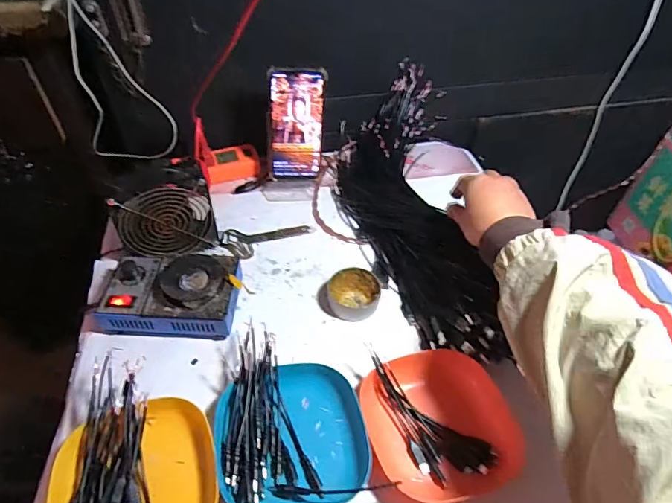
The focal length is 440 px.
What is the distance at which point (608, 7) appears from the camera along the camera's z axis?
26.95 inches

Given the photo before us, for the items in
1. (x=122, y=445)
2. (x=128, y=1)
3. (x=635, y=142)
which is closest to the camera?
(x=122, y=445)

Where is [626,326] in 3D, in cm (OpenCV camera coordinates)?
(18.4, 4.8, 29.0)

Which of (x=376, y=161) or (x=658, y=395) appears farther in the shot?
(x=376, y=161)

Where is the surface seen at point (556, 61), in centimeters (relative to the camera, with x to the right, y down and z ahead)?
(35.2, -30.5, 73.5)

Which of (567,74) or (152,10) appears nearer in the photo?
(152,10)

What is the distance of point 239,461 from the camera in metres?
0.39

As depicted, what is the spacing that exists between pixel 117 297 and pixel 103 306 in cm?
1.8

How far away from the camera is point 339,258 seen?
59.8 cm

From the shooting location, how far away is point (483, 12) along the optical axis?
0.67m

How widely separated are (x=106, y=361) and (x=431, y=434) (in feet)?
1.07

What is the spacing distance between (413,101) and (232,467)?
1.934ft

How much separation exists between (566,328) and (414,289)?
235 millimetres

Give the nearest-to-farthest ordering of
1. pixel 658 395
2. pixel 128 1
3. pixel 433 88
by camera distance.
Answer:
pixel 658 395, pixel 128 1, pixel 433 88

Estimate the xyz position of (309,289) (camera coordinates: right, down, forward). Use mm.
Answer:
(-34, 49, 562)

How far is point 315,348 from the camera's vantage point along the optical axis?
0.51 meters

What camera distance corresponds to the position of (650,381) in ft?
0.86

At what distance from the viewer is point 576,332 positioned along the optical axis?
315 mm

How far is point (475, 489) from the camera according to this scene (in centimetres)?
40.1

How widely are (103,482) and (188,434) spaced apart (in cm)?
8.0

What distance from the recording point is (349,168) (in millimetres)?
716

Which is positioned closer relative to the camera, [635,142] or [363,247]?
[363,247]

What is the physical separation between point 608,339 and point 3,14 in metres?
0.66
